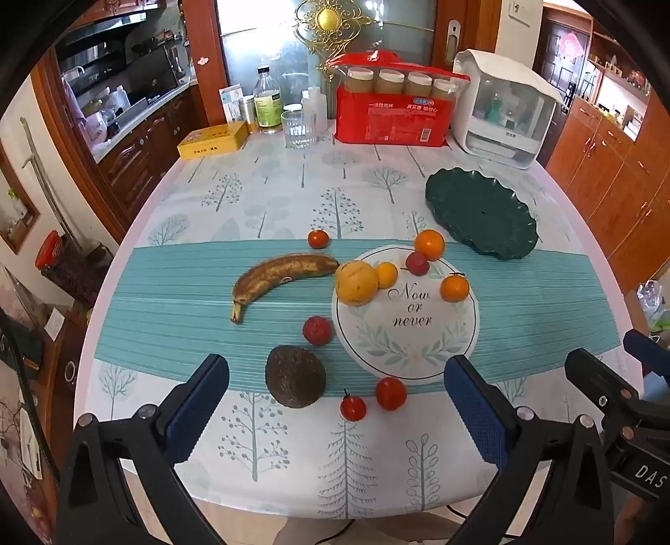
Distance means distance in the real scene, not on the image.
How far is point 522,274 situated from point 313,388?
38.2 cm

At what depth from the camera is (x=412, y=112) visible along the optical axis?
477 millimetres

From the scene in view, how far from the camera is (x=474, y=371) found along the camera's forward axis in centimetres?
9.0

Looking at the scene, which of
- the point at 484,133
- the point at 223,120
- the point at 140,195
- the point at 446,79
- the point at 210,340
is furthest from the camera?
the point at 140,195

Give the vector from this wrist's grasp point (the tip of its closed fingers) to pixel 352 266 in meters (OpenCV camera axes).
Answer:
(0.022, -0.056, 0.170)

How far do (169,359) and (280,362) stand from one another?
0.18m

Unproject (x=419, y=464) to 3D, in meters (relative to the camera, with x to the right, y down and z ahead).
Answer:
(0.095, 0.199, 0.221)

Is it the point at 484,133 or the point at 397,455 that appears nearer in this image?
the point at 397,455

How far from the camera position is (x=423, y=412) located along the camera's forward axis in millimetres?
255

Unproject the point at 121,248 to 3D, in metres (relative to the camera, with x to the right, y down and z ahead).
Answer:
(-0.446, -0.075, 0.401)

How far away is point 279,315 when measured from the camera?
0.32 m

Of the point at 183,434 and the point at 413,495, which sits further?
the point at 413,495

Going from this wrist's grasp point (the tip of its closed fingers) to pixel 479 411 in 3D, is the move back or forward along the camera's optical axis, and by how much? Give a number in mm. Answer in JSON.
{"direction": "back", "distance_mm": 56}

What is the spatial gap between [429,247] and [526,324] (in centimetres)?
19.7

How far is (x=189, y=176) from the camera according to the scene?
1.695 ft

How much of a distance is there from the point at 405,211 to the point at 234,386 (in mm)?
380

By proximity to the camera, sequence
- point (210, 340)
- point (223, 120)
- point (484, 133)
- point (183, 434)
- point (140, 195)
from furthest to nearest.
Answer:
1. point (140, 195)
2. point (223, 120)
3. point (484, 133)
4. point (210, 340)
5. point (183, 434)

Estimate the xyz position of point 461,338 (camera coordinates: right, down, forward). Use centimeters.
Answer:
(16.7, 7.1, 30.2)

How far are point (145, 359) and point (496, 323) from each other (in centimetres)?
50.3

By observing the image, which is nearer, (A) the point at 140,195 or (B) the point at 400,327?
(B) the point at 400,327

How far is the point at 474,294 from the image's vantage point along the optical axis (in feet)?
1.10

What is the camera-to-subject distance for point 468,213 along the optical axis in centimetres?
41.7

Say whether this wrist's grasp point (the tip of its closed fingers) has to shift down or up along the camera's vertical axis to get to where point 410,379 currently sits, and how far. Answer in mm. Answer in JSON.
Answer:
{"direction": "down", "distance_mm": 76}

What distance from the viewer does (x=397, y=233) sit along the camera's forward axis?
39.9 cm

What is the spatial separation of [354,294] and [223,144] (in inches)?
21.35

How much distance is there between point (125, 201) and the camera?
104.5cm

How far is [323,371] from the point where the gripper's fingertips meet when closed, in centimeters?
13.4
